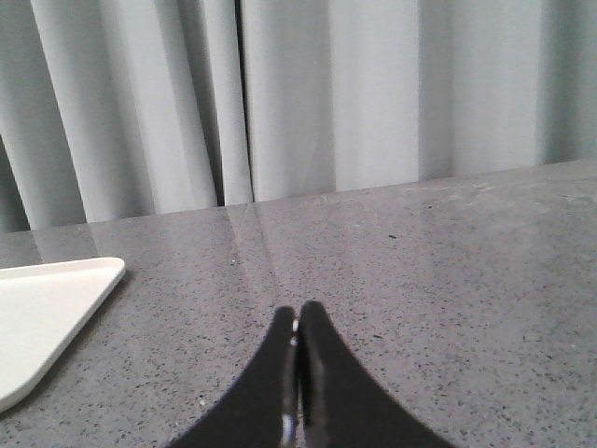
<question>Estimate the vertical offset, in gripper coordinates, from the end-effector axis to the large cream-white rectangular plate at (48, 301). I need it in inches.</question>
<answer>The gripper should go 6.0 in down.</answer>
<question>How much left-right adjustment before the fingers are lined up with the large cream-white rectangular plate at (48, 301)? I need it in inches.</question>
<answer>Estimate: 9.0 in to the left.</answer>
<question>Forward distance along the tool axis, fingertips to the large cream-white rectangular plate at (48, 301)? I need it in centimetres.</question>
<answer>It's 26.6 cm.</answer>
